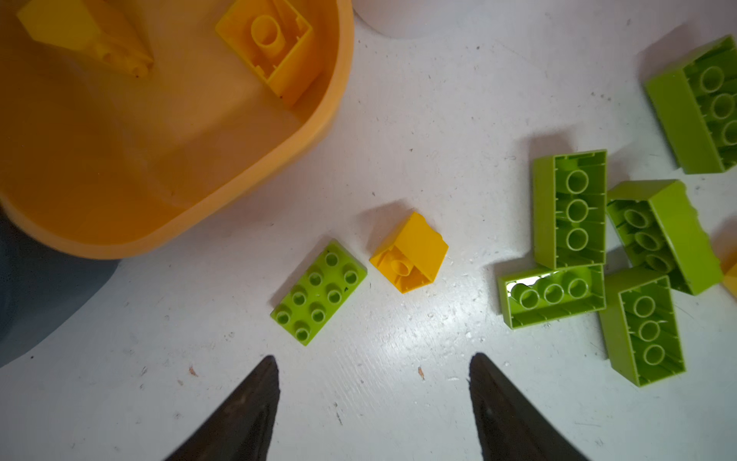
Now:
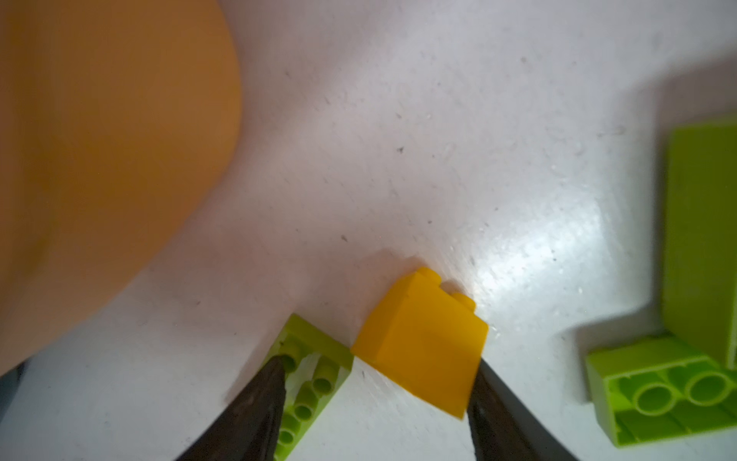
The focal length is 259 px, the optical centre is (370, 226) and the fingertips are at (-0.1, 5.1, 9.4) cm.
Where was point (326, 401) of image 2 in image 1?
[351, 291]
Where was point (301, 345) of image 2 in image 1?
[339, 253]
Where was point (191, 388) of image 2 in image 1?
[246, 289]
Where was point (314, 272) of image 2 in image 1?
[352, 212]
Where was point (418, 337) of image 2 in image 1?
[413, 240]
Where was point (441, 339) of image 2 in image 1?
[425, 244]
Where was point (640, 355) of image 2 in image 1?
[523, 274]
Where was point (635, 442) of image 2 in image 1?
[520, 326]
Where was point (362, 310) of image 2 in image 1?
[376, 240]
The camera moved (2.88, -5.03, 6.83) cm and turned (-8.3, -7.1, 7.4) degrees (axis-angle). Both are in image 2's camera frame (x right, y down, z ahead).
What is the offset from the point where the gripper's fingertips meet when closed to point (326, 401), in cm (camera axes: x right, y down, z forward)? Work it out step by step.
Same point in image 1: (351, 291)
Lens distortion: small
With the camera's turn undone = (351, 291) rotated by (8.3, 7.1, -7.4) degrees = (389, 252)
Shift in y = 252 − 401 = -149 px
Pixels from centre = 252 − 226 = 26 px
Depth = (focal length × move down − pixels from centre × move ahead) / shift = (259 × (-5.03) − 26 × 6.83) / (-149) = (-1302.77 − 177.58) / (-149) = -1480.35 / (-149) = 9.9 cm
Right of the camera ≈ -1.7 cm
Down from the camera ≈ 6.3 cm
From the fingertips = (right, down, depth) − fingertips = (-1.7, 6.3, 9.9) − (-0.1, 5.1, 9.4) = (-1.6, 1.2, 0.5) cm
Would closing now pinch that exact spot? maybe
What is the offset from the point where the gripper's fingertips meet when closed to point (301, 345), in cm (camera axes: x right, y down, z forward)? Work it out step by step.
Same point in image 1: (339, 253)
Lens distortion: small
With the camera's turn undone = (339, 253) rotated by (8.3, 7.1, -7.4) degrees = (373, 217)
Shift in y = 217 − 345 = -128 px
Pixels from centre = 217 − 226 = -9 px
Depth = (focal length × move down − pixels from centre × move ahead) / shift = (259 × (-5.03) − (-9) × 6.83) / (-128) = (-1302.77 − (-61.47)) / (-128) = -1241.3 / (-128) = 9.7 cm
Right of the camera ≈ -2.6 cm
Down from the camera ≈ 4.2 cm
From the fingertips = (right, down, depth) − fingertips = (-2.6, 4.2, 9.7) − (-0.1, 5.1, 9.4) = (-2.5, -0.9, 0.3) cm
Would closing now pinch that exact spot? maybe
